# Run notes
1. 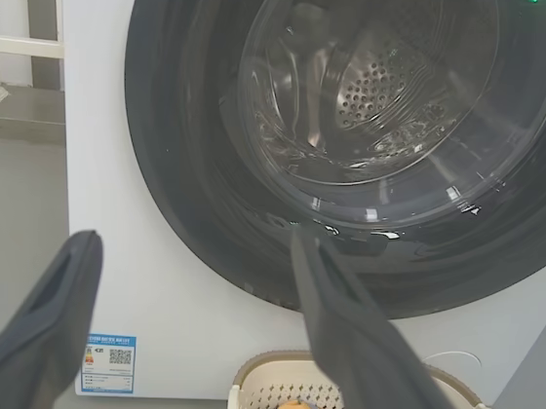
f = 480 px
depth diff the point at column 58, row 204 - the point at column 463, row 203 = 44.8 centimetres
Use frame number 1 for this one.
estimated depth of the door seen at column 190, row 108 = 40.6 centimetres
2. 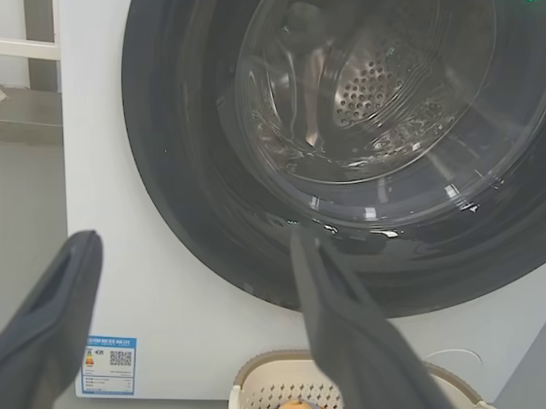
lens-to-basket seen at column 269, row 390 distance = 59.5 centimetres
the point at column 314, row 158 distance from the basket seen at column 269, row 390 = 28.0 centimetres
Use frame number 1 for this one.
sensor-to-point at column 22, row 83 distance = 116.9 centimetres
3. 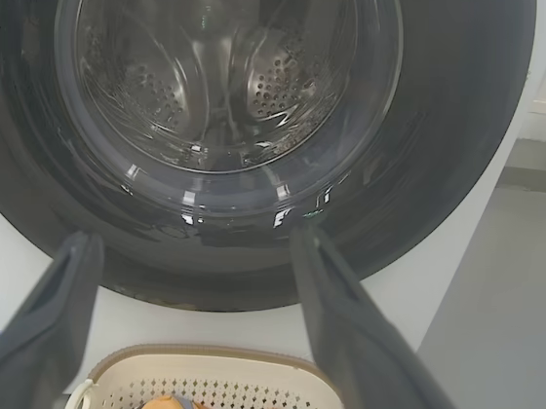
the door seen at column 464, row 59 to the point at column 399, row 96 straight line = 5.7 centimetres
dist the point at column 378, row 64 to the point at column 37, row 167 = 31.2 centimetres
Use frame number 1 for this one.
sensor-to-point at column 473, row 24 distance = 45.1 centimetres
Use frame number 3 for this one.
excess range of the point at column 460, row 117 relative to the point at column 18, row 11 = 8.6 centimetres
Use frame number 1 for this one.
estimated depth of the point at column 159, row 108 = 38.3 centimetres
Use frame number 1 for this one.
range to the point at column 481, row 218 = 51.5 centimetres
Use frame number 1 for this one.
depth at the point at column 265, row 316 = 57.5 centimetres
